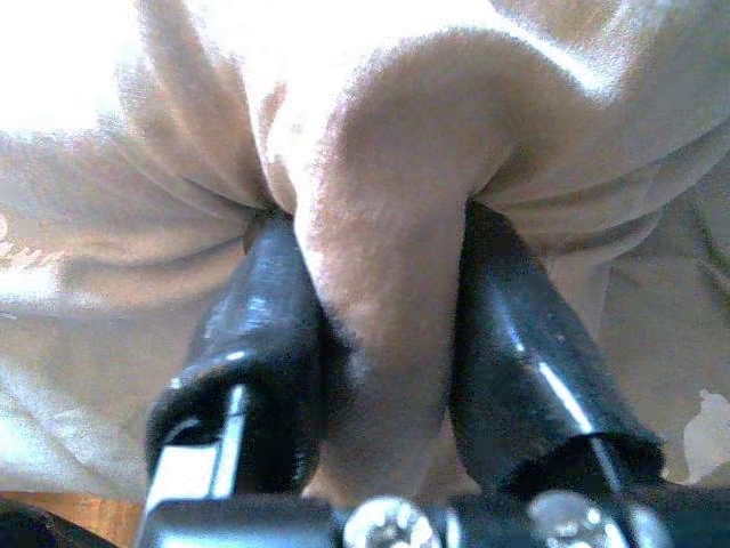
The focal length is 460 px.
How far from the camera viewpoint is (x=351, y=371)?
59 mm

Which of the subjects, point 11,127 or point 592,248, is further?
point 592,248

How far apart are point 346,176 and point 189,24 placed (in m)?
0.035

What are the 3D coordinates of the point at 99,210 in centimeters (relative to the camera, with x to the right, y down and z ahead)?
(-5.4, -1.2, 9.2)

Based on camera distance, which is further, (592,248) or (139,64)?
(592,248)

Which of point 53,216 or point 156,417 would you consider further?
point 53,216

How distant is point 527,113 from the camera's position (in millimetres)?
61

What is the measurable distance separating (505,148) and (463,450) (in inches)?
1.63

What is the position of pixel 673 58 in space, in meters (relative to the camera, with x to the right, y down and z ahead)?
(0.042, -0.029, 0.063)

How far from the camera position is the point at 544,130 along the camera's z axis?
2.49 inches

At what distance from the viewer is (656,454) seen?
5.8 centimetres

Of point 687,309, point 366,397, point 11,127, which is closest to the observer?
point 366,397

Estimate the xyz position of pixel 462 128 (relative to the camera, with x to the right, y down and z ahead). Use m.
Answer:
(0.012, -0.017, 0.057)

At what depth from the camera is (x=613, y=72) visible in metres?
0.061

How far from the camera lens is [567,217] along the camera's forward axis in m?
0.089

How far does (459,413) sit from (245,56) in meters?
0.056

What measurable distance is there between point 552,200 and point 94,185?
0.084m

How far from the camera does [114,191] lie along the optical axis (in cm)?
8.5

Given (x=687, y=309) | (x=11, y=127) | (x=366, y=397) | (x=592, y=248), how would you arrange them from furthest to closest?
(x=687, y=309) > (x=592, y=248) > (x=11, y=127) > (x=366, y=397)

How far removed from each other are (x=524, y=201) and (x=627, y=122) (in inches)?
0.75

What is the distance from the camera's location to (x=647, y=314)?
0.154 m

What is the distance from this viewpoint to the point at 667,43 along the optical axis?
0.061m

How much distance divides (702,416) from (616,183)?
12.4cm
